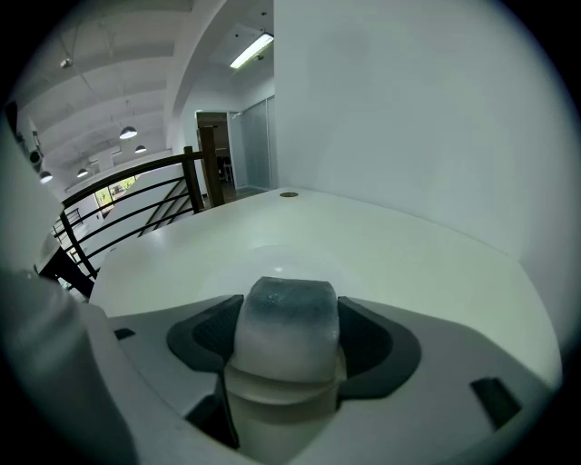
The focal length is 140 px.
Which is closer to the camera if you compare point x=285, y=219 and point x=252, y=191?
point x=285, y=219
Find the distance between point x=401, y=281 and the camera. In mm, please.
123
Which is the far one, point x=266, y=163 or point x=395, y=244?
point x=266, y=163
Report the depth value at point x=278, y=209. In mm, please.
316
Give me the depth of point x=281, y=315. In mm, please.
74
